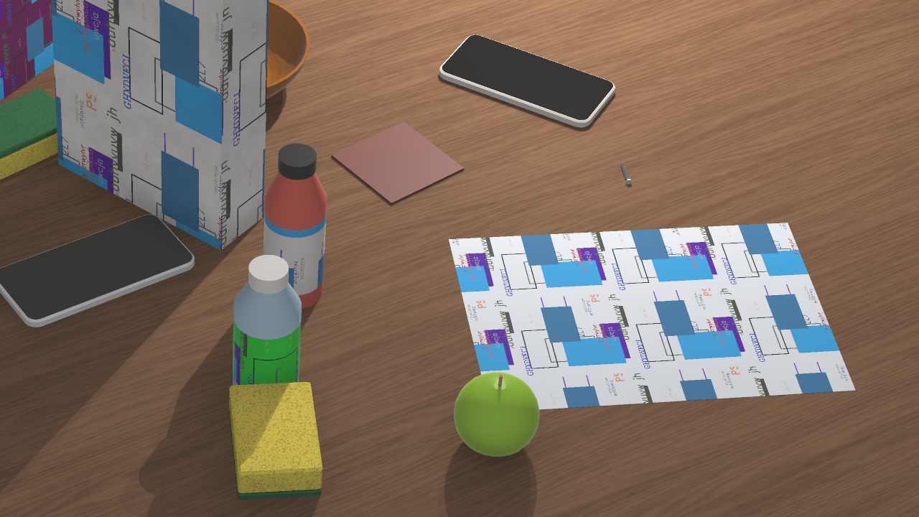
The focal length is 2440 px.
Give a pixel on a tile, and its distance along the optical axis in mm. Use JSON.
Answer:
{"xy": [397, 162], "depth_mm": 2124}

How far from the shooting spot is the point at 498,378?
184.0cm

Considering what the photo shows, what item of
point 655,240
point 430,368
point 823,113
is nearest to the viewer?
point 430,368

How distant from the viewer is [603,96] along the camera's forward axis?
7.249 ft

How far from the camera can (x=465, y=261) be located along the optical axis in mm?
2033

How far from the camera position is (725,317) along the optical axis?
200.2 centimetres

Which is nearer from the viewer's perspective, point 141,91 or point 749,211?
point 141,91

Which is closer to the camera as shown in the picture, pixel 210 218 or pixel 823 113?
pixel 210 218

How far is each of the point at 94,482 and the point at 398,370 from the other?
26.4 cm

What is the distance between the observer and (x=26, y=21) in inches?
84.14

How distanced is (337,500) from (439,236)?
32.1cm

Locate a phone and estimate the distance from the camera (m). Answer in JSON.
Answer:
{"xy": [93, 270], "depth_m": 1.979}

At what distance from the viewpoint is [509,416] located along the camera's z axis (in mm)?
1822

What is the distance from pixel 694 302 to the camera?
2.013 metres

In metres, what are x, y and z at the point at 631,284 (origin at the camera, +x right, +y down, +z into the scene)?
(0.143, 0.022, 2.025)

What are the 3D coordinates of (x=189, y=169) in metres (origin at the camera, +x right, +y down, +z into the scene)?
(-0.221, -0.073, 1.989)

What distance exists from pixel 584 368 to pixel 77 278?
16.36 inches

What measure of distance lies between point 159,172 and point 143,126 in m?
0.044

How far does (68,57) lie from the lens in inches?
79.02
